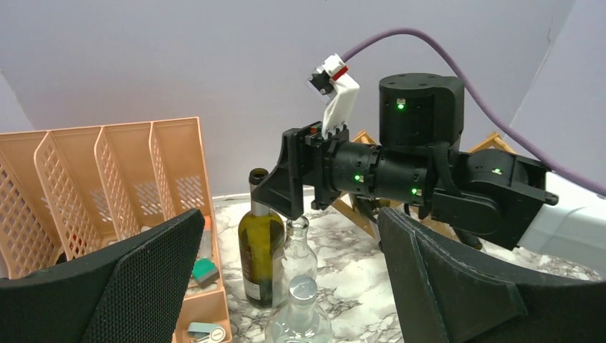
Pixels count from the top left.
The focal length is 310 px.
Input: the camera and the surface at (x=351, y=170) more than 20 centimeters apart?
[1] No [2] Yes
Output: [2]
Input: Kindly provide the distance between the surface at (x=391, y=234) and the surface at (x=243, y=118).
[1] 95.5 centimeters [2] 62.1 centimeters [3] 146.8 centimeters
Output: [2]
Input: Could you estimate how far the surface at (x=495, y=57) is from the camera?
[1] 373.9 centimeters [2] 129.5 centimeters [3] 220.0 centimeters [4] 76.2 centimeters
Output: [4]
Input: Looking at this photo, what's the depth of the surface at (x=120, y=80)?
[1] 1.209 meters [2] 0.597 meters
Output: [2]
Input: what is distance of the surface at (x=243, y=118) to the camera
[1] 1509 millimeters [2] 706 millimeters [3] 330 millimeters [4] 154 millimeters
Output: [2]
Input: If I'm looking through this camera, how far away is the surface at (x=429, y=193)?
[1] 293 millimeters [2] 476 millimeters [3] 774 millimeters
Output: [1]
